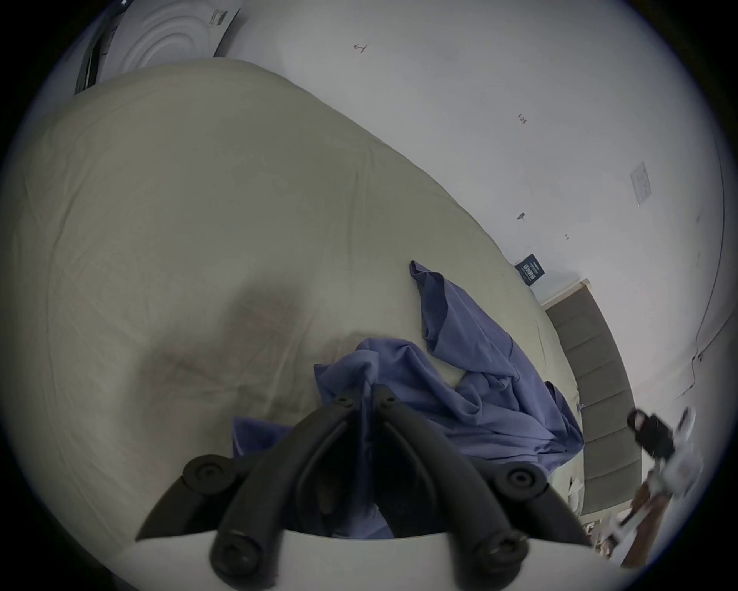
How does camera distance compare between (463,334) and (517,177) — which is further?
(517,177)

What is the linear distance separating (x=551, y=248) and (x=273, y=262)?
1252 millimetres

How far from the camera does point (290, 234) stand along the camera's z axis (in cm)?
17.3

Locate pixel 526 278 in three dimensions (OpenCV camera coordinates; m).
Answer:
(0.870, -0.099, 1.006)

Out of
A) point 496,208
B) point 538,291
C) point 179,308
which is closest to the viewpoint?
point 179,308

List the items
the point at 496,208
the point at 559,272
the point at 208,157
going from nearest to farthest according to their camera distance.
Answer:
the point at 208,157 < the point at 496,208 < the point at 559,272

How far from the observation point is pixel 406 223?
0.322 meters

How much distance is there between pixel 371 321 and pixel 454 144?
33.56 inches

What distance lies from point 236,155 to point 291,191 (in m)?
0.084

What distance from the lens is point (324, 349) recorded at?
141mm

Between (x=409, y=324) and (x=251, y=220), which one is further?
(x=409, y=324)

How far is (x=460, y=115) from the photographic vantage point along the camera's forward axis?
0.587 metres

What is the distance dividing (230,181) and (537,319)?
37.75 inches

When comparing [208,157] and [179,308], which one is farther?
[208,157]

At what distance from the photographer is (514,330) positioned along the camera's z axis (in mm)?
411

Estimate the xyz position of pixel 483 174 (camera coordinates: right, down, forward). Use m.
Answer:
(0.467, -0.500, 0.727)

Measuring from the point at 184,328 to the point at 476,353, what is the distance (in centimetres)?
24.6

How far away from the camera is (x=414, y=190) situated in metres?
0.464

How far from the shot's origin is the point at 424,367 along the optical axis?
6.40 inches

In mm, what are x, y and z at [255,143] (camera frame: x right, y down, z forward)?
(-144, -193, 206)

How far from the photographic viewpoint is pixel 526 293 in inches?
30.19

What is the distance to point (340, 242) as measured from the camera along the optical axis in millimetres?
206

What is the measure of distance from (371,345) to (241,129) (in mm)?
322
